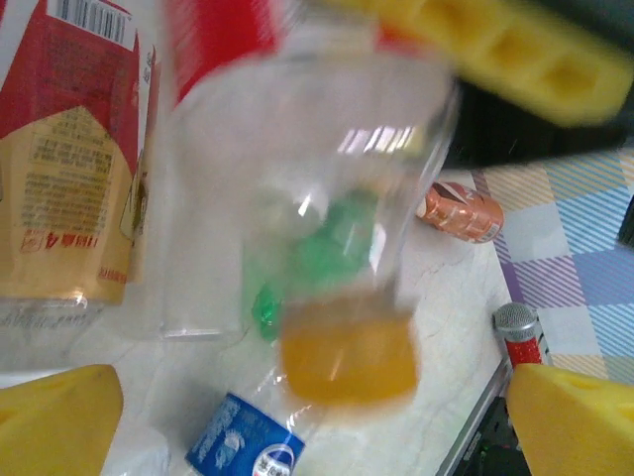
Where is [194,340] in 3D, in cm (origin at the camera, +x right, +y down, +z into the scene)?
(-7.4, 6.4, 24.7)

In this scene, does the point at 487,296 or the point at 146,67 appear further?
the point at 487,296

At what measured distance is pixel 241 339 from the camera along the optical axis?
0.882ft

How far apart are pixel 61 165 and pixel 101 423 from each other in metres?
0.112

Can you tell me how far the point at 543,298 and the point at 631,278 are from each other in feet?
0.406

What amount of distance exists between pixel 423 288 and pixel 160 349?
0.297m

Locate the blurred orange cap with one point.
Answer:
(347, 352)

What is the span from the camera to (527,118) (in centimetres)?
11.3

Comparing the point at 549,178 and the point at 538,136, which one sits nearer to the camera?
the point at 538,136

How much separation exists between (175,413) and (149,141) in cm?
15.7

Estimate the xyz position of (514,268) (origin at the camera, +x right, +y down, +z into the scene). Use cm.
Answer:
(34.7, 4.9, 65.9)

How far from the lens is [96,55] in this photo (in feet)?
0.554

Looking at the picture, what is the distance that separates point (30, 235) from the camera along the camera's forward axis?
145mm

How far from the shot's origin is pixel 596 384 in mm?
78

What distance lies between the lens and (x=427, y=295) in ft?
1.437

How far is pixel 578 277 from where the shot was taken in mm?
601

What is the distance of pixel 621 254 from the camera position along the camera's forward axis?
21.83 inches

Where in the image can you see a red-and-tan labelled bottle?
(68, 149)

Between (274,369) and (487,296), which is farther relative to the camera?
(487,296)
